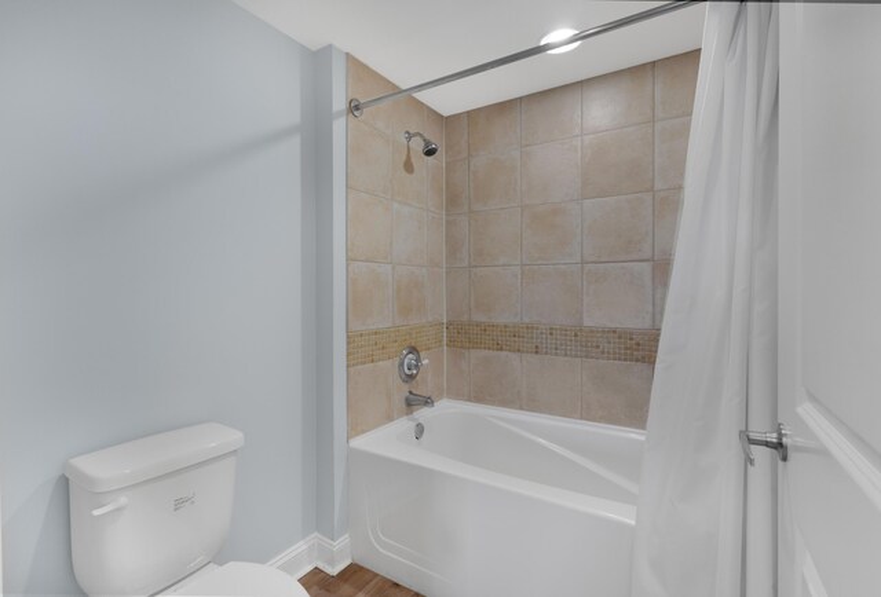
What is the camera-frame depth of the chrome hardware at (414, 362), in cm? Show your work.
Edges: (419, 351), (399, 378)
True span across the view: about 17.5 cm
Span in pixels = sqrt((419 - 399)^2 + (378 - 351)^2) = 34 px
Focal length: about 440 px
Depth = focal length * true span / span in pixels = 440 * 17.5 / 34 = 226.5 cm
